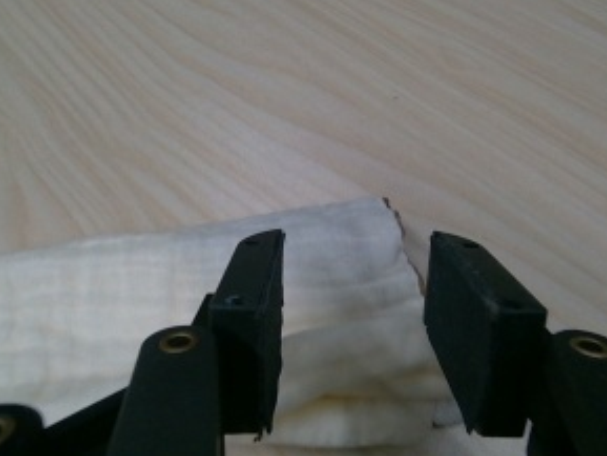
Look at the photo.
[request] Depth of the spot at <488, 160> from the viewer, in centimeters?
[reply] About 16.5 cm.
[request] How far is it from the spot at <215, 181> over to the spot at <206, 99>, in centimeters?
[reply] About 4.2 cm.
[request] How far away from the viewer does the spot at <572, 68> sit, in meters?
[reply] About 0.187 m.
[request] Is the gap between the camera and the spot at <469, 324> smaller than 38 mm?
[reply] Nope.
